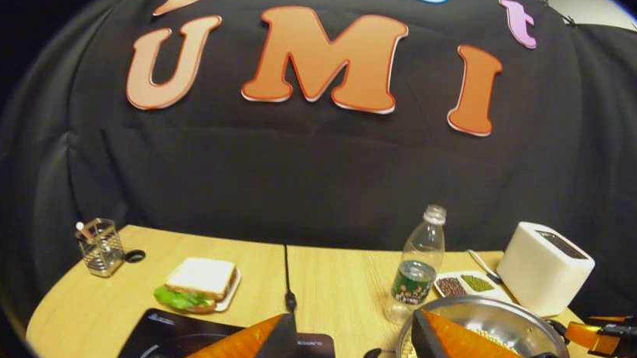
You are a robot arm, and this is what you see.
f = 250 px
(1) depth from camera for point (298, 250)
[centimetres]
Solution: About 58.1 centimetres from the camera.
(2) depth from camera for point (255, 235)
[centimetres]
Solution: About 60.3 centimetres from the camera.
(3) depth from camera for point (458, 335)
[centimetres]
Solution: About 8.7 centimetres from the camera.
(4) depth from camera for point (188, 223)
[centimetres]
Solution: About 61.1 centimetres from the camera.
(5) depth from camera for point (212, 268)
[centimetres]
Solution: About 41.5 centimetres from the camera.
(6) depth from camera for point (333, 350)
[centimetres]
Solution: About 24.8 centimetres from the camera.
